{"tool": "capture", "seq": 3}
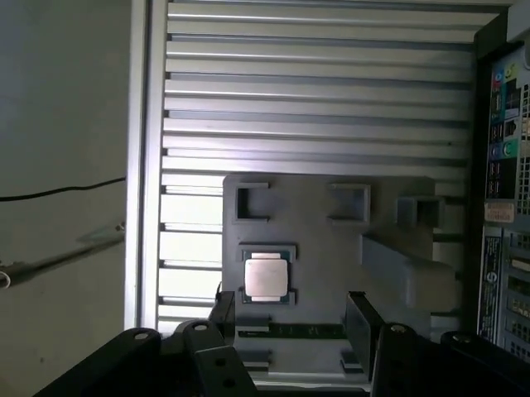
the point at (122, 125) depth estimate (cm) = 119.3
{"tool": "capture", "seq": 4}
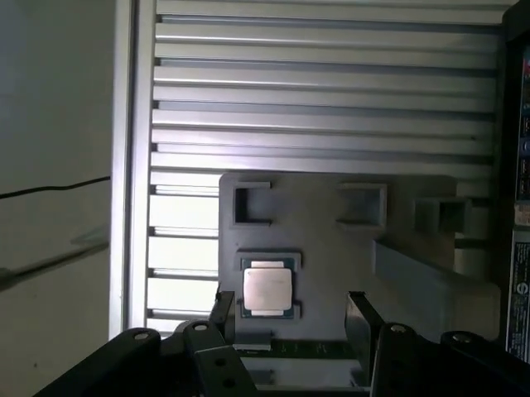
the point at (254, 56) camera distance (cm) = 30.1
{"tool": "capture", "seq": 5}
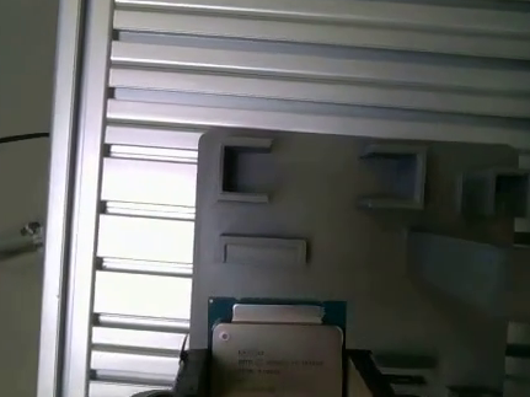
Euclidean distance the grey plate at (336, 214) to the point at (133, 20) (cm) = 19.3
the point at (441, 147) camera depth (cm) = 33.7
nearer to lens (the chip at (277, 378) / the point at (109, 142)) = chip at (277, 378)
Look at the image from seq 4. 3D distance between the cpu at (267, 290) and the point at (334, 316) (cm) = 7.1
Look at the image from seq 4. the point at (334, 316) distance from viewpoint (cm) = 30.3
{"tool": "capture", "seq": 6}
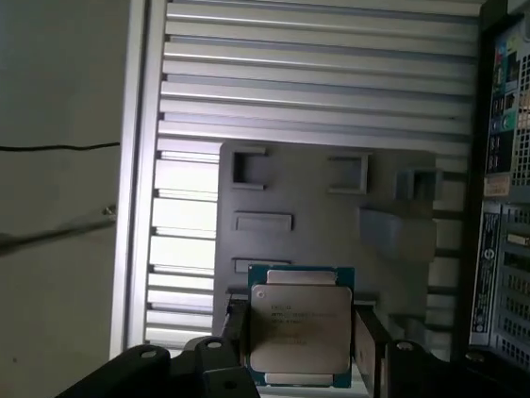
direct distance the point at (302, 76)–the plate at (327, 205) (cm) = 13.3
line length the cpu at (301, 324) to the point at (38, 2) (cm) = 150.5
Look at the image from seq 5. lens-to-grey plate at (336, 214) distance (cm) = 33.3
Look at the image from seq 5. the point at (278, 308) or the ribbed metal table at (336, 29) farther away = ribbed metal table at (336, 29)
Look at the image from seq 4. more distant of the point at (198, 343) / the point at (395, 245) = point at (395, 245)
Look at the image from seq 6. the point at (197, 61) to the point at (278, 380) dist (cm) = 32.2
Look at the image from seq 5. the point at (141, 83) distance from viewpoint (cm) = 33.4
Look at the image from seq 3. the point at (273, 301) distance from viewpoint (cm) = 33.0
